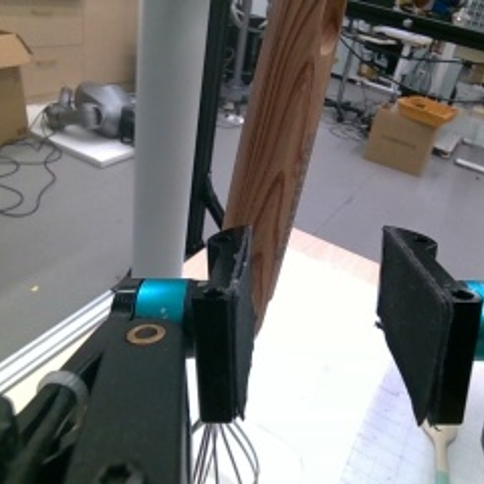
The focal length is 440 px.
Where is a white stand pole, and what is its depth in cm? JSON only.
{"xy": [172, 35], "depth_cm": 11.6}
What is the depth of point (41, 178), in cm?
205.7
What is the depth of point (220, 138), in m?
2.908
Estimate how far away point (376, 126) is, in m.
2.974
